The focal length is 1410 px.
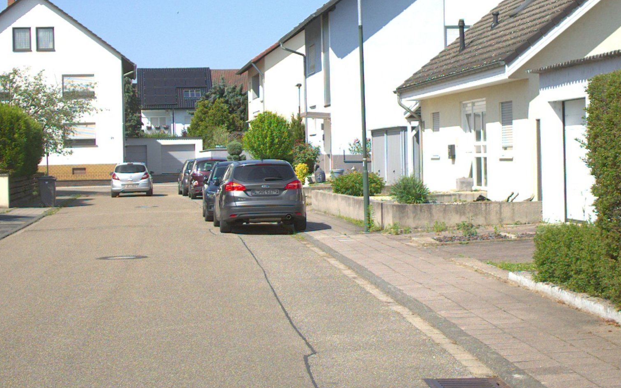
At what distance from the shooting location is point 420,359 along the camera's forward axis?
35.1ft

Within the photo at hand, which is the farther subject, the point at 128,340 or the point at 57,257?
the point at 57,257

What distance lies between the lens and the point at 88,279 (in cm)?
1759

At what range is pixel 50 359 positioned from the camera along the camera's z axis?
10544 mm

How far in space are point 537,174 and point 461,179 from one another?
7653 mm

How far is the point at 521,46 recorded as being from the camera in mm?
30392

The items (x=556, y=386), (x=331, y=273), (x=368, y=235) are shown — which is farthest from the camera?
(x=368, y=235)

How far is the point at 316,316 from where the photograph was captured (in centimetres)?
1352

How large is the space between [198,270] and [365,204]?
13319 millimetres

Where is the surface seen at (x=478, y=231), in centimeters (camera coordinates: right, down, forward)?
(283, 62, 2365)

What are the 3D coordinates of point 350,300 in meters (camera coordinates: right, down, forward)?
(0.42, 1.13, 14.98)

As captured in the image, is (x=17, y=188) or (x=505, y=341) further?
(x=17, y=188)

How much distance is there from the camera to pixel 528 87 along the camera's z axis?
30.4 meters

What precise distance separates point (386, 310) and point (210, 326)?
211 cm

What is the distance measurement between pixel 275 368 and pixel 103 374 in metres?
1.25

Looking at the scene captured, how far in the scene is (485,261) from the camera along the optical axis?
61.3 feet

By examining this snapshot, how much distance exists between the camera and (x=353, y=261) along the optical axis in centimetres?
2049

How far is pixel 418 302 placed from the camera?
1439 cm

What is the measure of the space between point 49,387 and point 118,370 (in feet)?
2.73

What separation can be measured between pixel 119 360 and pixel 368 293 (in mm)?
5625

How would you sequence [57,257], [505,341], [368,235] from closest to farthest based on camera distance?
[505,341]
[57,257]
[368,235]

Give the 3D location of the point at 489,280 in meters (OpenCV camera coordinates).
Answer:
(2.08, 1.01, 16.43)

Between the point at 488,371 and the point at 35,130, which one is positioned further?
the point at 35,130
